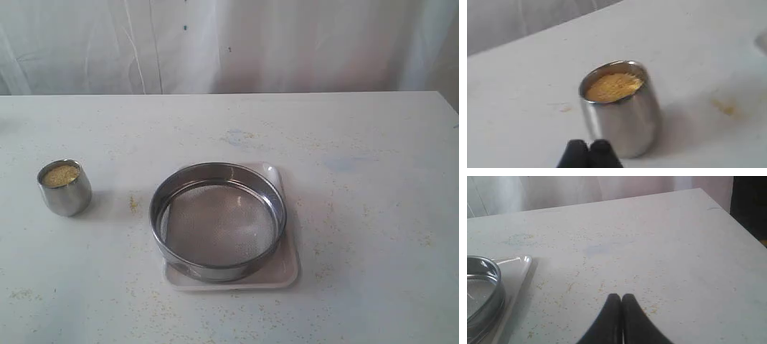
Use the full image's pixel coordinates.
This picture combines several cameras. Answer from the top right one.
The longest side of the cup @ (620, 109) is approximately 4 in.
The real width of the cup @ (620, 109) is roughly 3 in.
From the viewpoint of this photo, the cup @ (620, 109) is 13 in away.
